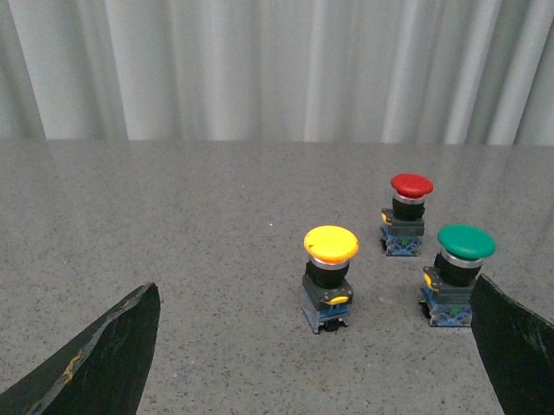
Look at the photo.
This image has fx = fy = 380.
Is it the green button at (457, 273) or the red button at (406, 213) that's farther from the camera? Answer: the red button
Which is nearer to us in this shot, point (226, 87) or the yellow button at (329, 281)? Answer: the yellow button at (329, 281)
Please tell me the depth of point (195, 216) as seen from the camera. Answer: approximately 44 cm
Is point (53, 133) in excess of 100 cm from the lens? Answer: nope
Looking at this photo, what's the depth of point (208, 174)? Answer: approximately 55 cm
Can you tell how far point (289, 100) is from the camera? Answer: approximately 65 cm
